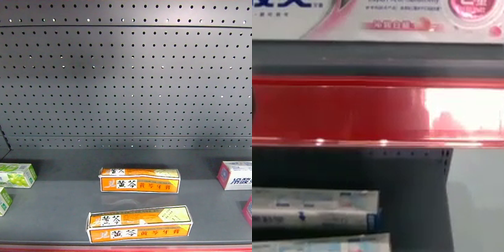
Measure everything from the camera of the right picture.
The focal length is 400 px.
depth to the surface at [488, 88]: 23.3 centimeters
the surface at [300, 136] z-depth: 24.1 centimeters
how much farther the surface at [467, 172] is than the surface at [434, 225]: 106.0 centimeters
